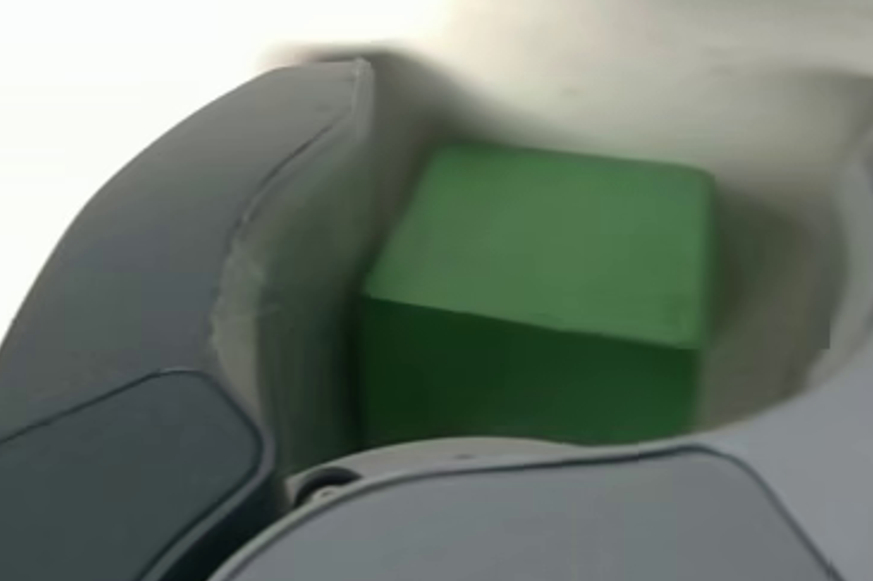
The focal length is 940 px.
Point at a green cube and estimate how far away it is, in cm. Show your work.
Location: (539, 288)
Opposite edges: (362, 292), (711, 292)
Size in pixels = 711 - 362 = 349 px
True size ~ 4.1 cm
Distance from the camera = focal length * true size / size in pixels = 940 * 4.1 / 349 = 11.0 cm
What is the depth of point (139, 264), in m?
0.086
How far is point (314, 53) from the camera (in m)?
0.143
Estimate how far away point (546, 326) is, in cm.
10.7
